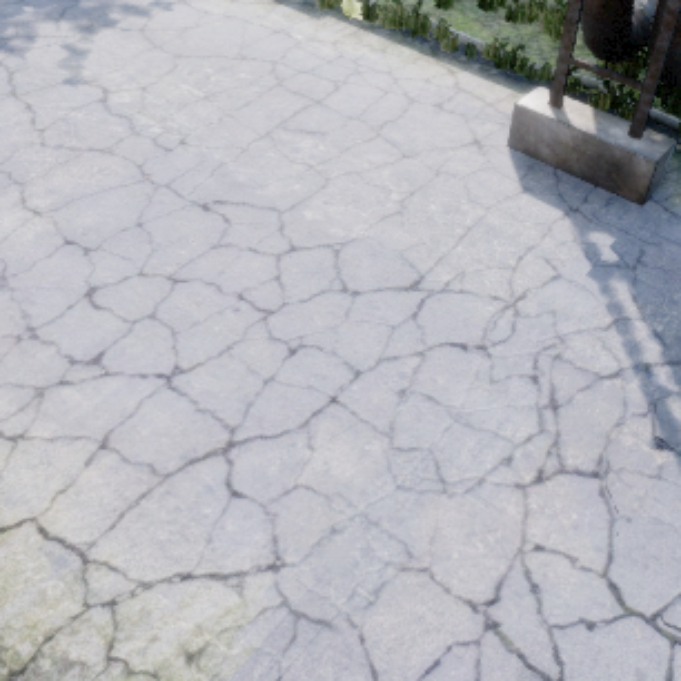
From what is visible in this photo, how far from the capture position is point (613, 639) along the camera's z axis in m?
4.43

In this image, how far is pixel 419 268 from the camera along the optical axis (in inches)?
264

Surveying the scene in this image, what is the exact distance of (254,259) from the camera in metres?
6.84

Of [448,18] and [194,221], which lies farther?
[448,18]

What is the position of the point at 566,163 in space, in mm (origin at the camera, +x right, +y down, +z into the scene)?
(2575, -2012, 7615)

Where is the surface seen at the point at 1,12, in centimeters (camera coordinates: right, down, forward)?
(-474, -471, 1046)

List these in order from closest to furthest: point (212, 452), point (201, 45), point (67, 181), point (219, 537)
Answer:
1. point (219, 537)
2. point (212, 452)
3. point (67, 181)
4. point (201, 45)

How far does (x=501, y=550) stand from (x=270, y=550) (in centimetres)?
152

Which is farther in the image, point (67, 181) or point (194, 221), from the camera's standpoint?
point (67, 181)

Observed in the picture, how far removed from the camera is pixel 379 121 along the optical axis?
848 centimetres

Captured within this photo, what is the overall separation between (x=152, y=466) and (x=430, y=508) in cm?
197

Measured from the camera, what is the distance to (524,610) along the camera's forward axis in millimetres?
4587

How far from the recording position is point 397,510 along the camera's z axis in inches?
200

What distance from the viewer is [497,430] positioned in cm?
547

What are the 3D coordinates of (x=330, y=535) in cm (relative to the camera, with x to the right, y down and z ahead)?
(-2, 126, 500)

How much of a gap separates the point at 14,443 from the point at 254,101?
502 cm

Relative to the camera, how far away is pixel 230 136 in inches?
325

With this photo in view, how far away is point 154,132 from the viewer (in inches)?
328

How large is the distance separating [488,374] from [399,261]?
1.55 metres

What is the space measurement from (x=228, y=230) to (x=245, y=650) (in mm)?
3908

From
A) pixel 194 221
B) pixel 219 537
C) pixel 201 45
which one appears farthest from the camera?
pixel 201 45

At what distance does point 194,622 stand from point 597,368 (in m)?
3.51
